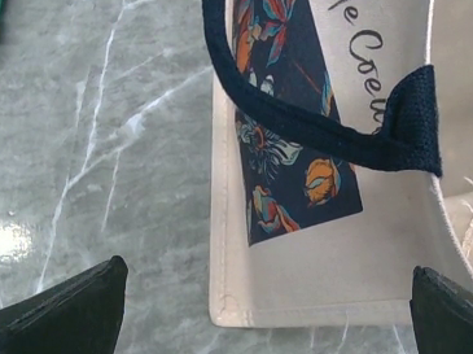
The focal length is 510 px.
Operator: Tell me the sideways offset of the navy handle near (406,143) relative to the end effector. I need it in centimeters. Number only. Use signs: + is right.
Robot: 4.4
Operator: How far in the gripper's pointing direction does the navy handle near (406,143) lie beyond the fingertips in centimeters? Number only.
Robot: 4.3
